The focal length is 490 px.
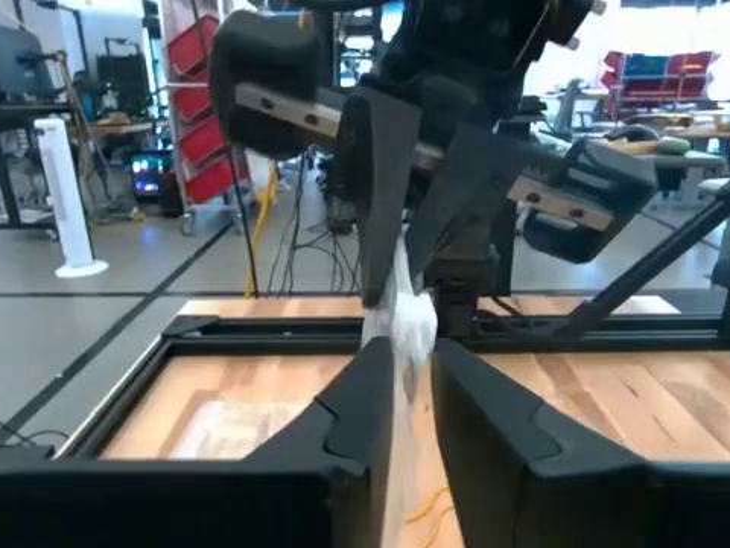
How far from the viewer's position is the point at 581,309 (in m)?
0.619

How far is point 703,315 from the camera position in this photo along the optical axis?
65.8 centimetres

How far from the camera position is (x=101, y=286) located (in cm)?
282.1

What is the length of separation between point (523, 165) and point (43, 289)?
10.474 ft

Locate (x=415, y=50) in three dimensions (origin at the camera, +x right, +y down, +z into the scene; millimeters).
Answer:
(21, -93, 206)

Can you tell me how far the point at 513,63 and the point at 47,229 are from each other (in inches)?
159.20

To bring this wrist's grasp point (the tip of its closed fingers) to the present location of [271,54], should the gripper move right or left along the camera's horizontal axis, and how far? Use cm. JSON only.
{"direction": "left", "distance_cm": 4.7}

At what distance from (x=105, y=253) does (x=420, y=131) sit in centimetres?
366.9

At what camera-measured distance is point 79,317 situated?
2.446 metres

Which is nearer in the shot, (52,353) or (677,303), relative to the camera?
(677,303)

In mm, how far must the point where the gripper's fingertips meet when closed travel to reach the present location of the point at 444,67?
147

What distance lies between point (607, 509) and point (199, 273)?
3.160 m

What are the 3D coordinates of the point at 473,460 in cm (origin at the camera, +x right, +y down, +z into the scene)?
(1.7, 2.9, 7.6)

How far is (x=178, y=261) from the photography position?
10.673 ft

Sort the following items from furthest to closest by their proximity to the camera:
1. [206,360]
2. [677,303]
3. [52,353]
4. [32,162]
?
1. [32,162]
2. [52,353]
3. [677,303]
4. [206,360]

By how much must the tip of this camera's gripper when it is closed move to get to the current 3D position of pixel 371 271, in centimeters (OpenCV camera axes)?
(-0.9, -2.1, 5.7)

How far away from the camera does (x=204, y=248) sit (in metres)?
3.472

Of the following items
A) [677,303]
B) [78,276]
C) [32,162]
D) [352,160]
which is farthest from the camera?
[32,162]

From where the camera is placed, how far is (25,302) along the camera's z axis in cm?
261.8

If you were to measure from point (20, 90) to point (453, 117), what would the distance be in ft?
13.438

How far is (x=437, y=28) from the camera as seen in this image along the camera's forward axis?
7.80 inches

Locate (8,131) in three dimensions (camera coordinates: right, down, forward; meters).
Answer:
(-2.399, -0.956, 3.311)

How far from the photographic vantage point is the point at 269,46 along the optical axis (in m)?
0.190

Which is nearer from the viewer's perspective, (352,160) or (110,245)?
(352,160)

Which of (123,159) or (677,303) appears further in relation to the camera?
(123,159)

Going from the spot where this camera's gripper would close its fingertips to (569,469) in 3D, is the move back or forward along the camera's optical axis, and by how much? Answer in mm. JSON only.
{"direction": "back", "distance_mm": 55}

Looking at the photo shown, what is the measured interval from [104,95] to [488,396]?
15.255 ft
